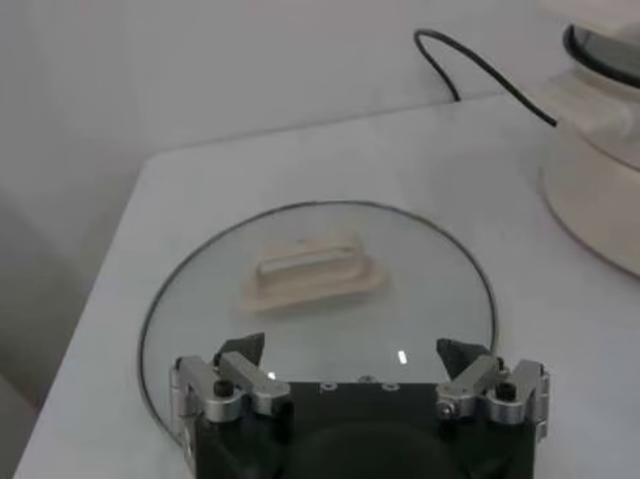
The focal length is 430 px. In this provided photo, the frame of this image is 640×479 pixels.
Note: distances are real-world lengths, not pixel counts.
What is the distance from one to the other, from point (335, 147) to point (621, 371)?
39.1 centimetres

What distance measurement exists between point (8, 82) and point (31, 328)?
0.450m

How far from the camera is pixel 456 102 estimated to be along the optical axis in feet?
2.028

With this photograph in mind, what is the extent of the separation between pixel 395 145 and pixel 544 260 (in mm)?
247

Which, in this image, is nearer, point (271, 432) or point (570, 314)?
point (271, 432)

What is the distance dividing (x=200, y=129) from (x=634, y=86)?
49.8 centimetres

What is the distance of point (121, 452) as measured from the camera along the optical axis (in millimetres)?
279

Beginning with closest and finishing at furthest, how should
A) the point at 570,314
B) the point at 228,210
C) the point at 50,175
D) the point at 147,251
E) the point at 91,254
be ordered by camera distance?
the point at 570,314
the point at 147,251
the point at 228,210
the point at 50,175
the point at 91,254

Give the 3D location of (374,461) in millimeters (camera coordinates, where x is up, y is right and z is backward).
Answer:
(-61, 15, -117)

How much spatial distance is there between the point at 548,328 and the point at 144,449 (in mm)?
290

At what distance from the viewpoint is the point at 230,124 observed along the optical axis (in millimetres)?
601

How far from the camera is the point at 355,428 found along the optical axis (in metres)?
0.133

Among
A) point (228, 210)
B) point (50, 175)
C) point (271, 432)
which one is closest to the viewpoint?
point (271, 432)

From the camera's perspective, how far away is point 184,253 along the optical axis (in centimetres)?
42.7

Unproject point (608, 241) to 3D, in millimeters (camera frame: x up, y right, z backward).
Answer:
(-2, 228, -332)

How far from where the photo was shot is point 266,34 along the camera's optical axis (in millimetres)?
536

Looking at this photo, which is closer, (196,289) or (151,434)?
(151,434)

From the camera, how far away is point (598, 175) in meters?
0.325

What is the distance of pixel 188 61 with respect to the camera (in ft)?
1.786

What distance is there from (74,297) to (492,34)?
0.773 meters

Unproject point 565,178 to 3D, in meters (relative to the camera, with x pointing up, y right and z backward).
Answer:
(0.053, 0.215, -0.369)

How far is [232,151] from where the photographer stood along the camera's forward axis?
58.2 cm

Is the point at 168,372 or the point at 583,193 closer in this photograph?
the point at 168,372
